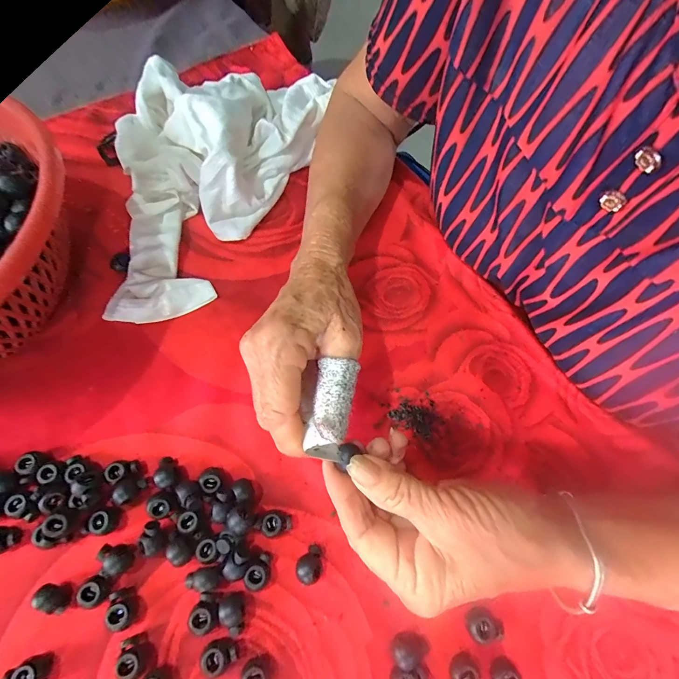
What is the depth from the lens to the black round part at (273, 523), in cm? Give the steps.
Edges: (255, 524), (292, 524)
Physical size across the line of sight ≈ 2.3 cm
Size in the image = 292 − 255 = 37 px
Focal length ≈ 360 px
Distance = focal length × physical size / size in the image = 360 × 2.3 / 37 = 22.4 cm
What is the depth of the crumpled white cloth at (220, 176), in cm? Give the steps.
Edges: (159, 56), (159, 322)
Physical size across the line of sight ≈ 23.0 cm
Size in the image = 322 − 56 = 266 px
Distance = focal length × physical size / size in the image = 360 × 23.0 / 266 = 31.1 cm
